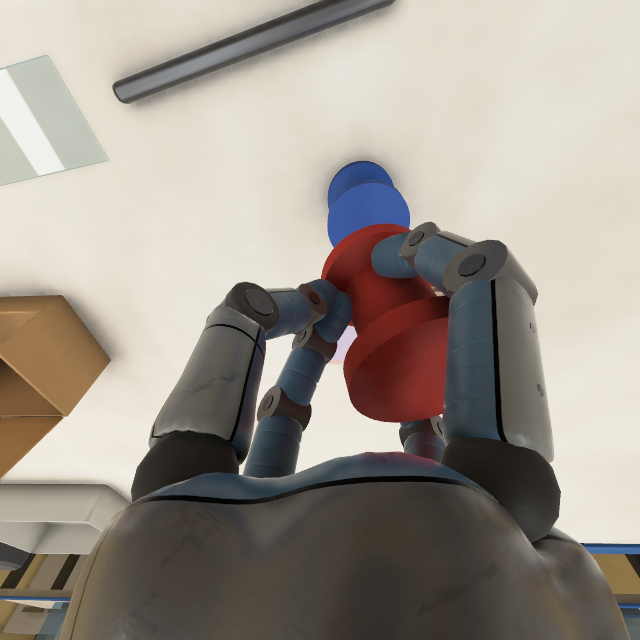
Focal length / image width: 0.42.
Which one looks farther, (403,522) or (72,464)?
(72,464)

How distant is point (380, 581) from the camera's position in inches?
0.98

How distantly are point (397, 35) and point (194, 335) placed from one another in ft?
1.021

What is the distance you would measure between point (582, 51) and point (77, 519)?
3.040 ft

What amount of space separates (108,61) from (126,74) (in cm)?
1.1

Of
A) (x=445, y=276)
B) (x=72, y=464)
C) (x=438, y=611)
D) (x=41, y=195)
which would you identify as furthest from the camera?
(x=72, y=464)

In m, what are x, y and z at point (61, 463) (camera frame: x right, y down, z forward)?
(-0.500, 0.277, 0.557)

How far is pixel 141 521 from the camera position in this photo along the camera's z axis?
0.034 m

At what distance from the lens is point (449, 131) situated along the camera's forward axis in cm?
20.1

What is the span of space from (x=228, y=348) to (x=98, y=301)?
1.065 ft

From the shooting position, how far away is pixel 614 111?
19.2 cm

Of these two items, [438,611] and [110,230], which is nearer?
[438,611]

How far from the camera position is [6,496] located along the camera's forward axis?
604mm

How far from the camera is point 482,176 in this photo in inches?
8.61

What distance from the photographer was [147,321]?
320 millimetres

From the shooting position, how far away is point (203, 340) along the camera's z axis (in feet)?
0.209

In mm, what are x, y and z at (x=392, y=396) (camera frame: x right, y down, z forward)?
(24, 25, 96)

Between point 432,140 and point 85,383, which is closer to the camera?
point 432,140

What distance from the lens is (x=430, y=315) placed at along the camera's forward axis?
0.076m

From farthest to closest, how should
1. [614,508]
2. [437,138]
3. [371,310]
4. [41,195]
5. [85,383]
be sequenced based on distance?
[614,508] → [85,383] → [41,195] → [437,138] → [371,310]

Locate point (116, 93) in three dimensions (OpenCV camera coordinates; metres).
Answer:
(-0.129, -0.143, 0.183)

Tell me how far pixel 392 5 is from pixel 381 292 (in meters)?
0.180
